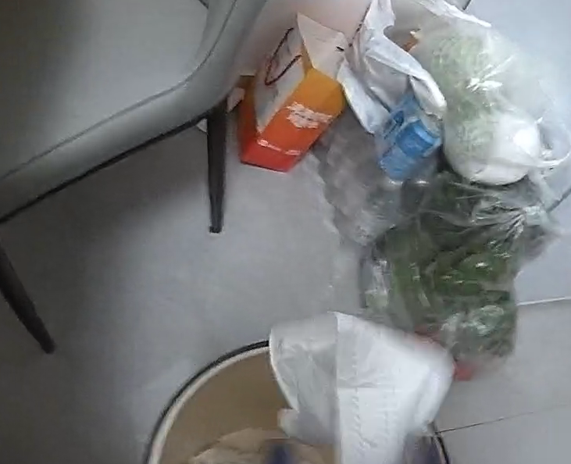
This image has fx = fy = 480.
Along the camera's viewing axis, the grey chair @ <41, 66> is 0.480 m out.
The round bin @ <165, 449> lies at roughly 0.327 m from the camera.
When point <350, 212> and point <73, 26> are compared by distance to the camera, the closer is point <73, 26>.
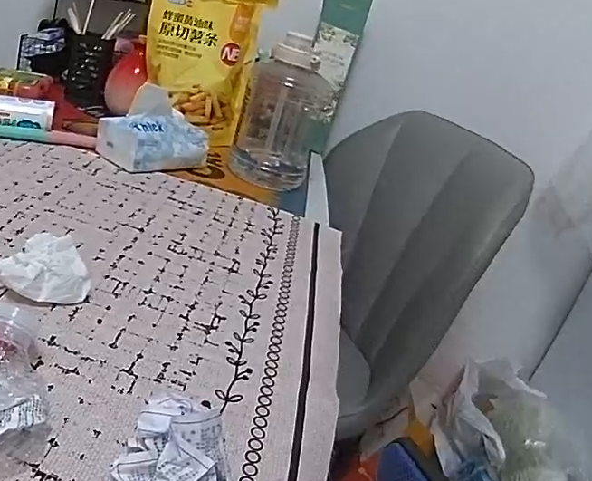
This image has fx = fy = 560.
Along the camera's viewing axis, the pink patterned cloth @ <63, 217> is 0.543 m out.
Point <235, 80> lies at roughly 0.897 m from the camera.
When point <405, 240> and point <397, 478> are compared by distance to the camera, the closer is point <397, 478>.
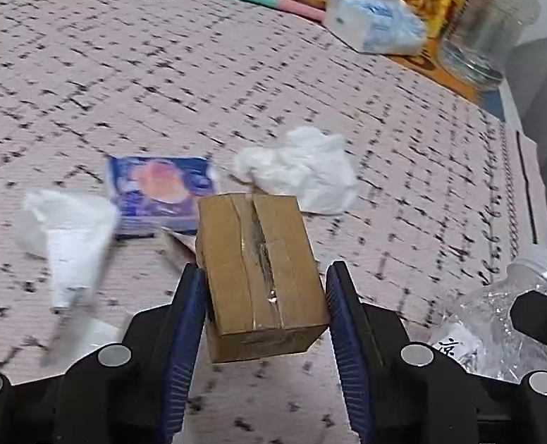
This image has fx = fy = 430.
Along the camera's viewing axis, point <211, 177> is 0.272 m out.
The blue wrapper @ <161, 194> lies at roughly 0.241 m from the camera.
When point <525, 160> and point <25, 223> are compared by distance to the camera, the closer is point <25, 223>.
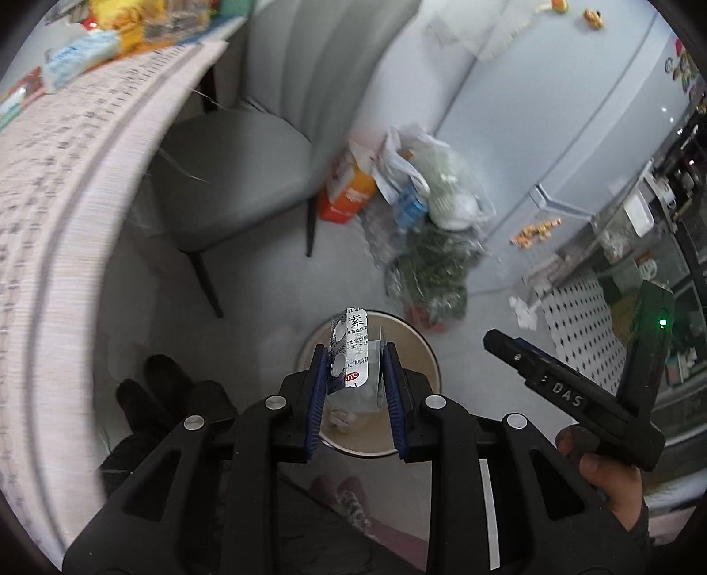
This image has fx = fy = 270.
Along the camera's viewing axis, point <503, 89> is 0.579 m out.
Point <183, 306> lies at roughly 0.762 m from the camera.
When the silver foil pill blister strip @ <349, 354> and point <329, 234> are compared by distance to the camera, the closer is the silver foil pill blister strip @ <349, 354>.
